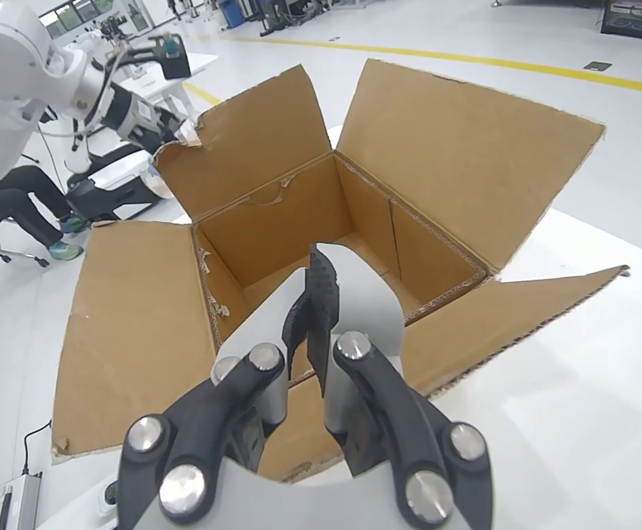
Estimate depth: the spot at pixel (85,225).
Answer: The depth is 2344 mm.
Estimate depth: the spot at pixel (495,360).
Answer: The depth is 368 mm.
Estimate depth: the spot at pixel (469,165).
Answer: The depth is 290 mm.
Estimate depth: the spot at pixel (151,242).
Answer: The depth is 385 mm.
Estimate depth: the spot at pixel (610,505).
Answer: The depth is 257 mm.
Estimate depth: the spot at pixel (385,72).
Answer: The depth is 374 mm.
